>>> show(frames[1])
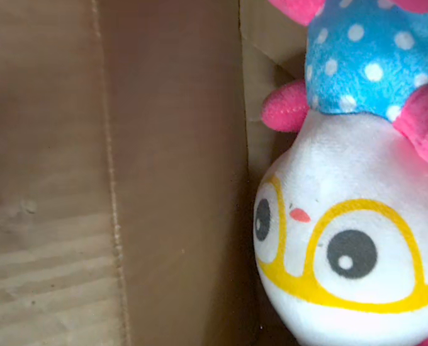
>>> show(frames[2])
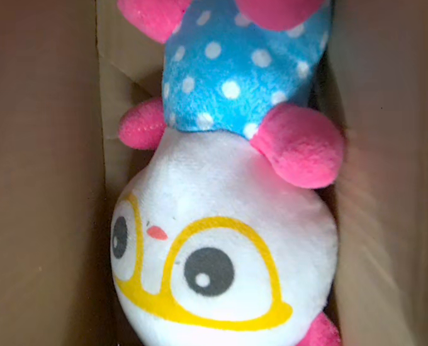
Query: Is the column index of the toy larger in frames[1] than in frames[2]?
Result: Yes.
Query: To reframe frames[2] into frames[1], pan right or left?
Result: Left.
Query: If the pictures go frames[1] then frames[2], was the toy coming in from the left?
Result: No.
